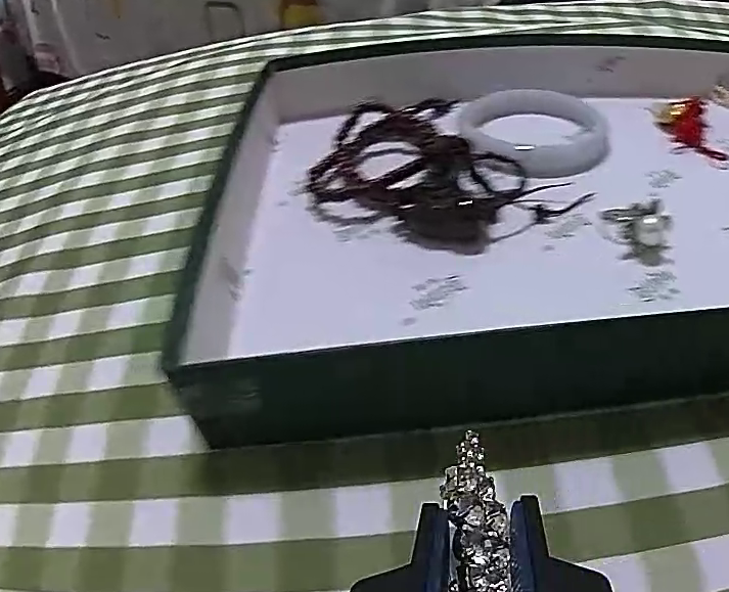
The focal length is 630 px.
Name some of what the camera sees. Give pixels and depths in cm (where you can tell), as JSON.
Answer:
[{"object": "rhinestone clip", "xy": [479, 535], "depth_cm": 12.2}, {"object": "red knot", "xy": [692, 127], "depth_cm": 26.2}, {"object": "green tray", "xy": [577, 377], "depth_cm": 15.2}, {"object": "small pearl flower", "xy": [644, 228], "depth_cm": 21.9}, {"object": "pale bangle", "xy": [535, 136]}, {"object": "checked desk", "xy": [65, 498], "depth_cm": 16.5}]

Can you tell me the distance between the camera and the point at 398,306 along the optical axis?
0.202 meters

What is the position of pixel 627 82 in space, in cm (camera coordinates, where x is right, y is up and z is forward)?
(13.5, 11.9, 30.3)

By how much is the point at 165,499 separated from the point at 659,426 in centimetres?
13.8

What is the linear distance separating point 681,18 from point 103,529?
1.865 feet

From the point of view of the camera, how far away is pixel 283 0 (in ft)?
2.341

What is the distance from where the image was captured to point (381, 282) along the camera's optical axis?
212 millimetres

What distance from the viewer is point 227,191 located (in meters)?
0.223

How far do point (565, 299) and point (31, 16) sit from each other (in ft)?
6.373

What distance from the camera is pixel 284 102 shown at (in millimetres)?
314

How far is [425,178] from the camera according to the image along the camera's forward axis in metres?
0.242

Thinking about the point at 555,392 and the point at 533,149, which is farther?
the point at 533,149

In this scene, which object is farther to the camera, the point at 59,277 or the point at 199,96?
the point at 199,96

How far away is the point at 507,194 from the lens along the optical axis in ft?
0.783

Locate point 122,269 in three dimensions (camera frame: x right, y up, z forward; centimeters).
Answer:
(-10.1, 1.3, 24.7)

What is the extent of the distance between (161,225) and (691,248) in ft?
0.713

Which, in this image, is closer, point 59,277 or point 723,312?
point 723,312

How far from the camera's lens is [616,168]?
0.251 metres
